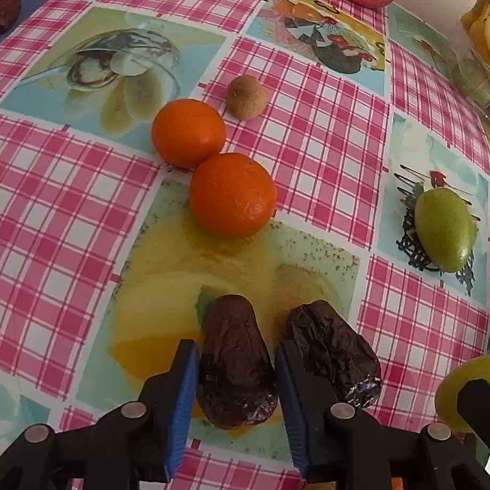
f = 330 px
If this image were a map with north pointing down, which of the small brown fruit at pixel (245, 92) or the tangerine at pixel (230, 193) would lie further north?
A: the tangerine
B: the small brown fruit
A
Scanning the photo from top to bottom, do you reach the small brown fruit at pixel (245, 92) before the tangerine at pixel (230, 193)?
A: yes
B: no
A
